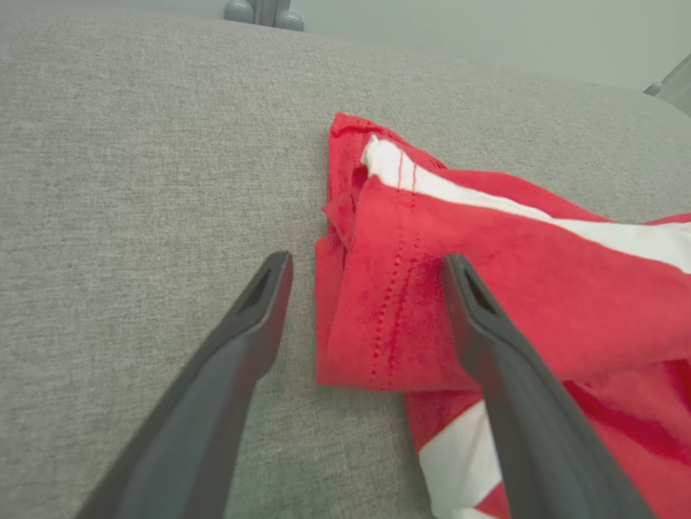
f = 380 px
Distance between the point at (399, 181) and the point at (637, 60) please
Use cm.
Looks like 103.1 cm.
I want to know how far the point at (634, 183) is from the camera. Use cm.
27.3 cm from the camera.
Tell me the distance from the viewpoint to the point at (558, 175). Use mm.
Maybe 244 mm.
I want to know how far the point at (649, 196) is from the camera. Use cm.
Depth: 27.0 cm.
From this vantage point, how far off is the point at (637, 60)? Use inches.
Depth: 31.1 in.
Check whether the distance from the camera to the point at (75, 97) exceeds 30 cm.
no
